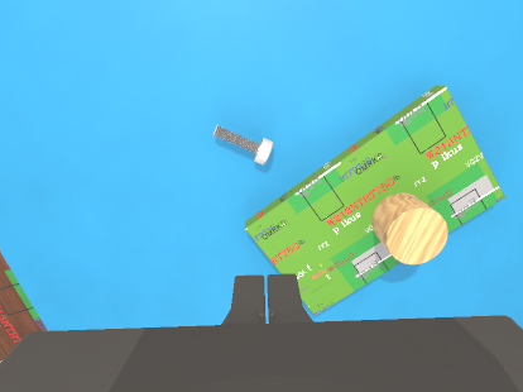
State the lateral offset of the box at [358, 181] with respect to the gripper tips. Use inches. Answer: I'd say 2.9 in right.
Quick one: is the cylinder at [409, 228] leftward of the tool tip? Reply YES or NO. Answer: NO.
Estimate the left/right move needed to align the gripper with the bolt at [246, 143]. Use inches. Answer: I'd say 0.4 in left.
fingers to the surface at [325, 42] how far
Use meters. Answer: Close to 0.228 m.
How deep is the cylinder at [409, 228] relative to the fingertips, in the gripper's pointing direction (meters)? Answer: 0.144 m forward.
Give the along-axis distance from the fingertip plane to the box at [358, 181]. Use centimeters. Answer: Roughly 18.5 cm ahead of the tips.
